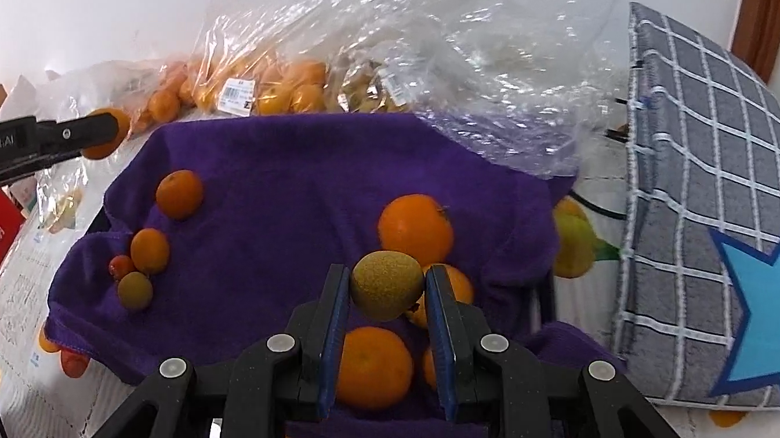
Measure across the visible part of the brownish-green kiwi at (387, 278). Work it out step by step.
Actual size: about 2.3 cm
Edges: (387, 251), (387, 321)
Apparent size = 321 - 251 = 70 px
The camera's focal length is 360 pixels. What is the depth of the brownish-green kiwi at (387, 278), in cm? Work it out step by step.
Distance = focal length * actual size / apparent size = 360 * 2.3 / 70 = 11.8 cm
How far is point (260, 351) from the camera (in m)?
0.072
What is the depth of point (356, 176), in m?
0.261
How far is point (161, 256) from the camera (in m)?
0.211
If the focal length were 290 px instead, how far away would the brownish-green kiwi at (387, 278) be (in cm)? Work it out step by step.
Distance = focal length * actual size / apparent size = 290 * 2.3 / 70 = 9.5 cm
